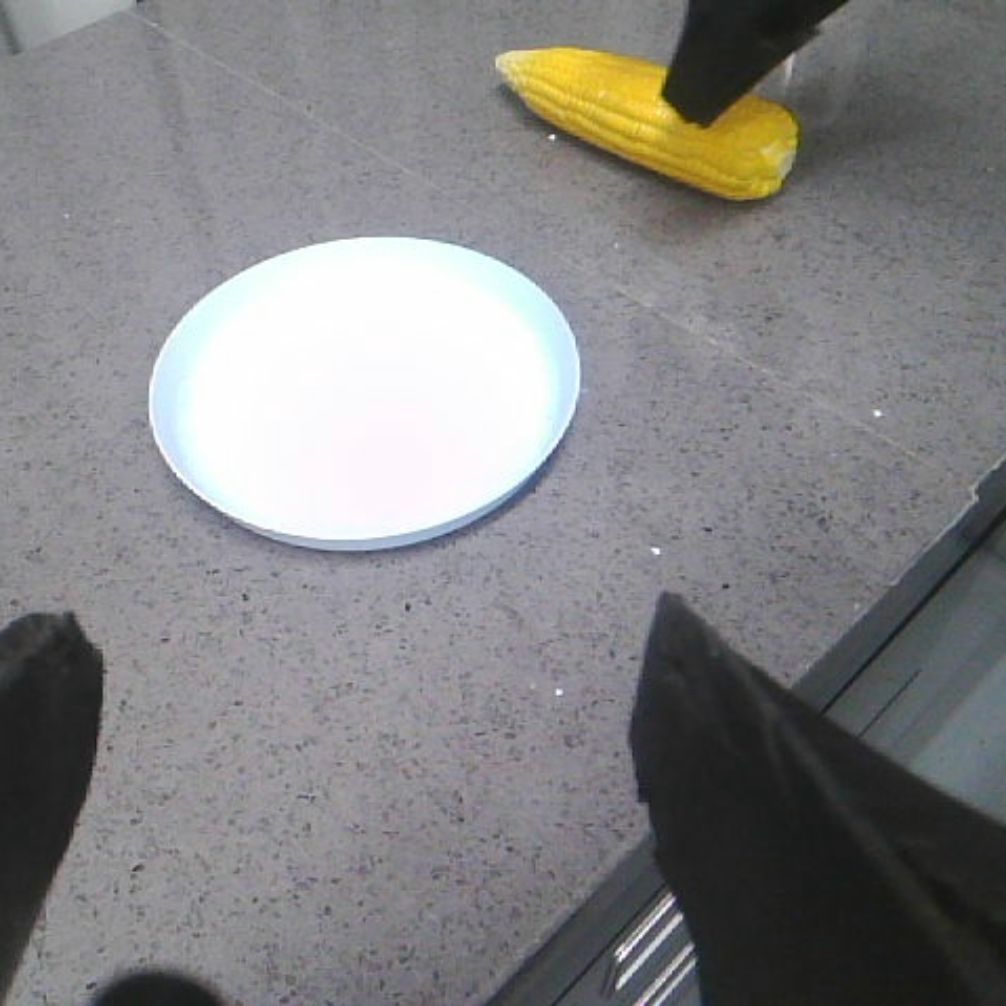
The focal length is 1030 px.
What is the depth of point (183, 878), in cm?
31.9
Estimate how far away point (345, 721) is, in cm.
35.0
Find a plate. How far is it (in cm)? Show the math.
Pixel: (358, 393)
Opposite edges: (150, 393), (578, 393)
Apparent size = 578 - 150 = 428 px
True size ~ 18.0 cm
Distance = focal length * true size / apparent size = 1030 * 18.0 / 428 = 43.3 cm
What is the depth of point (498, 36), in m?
0.664
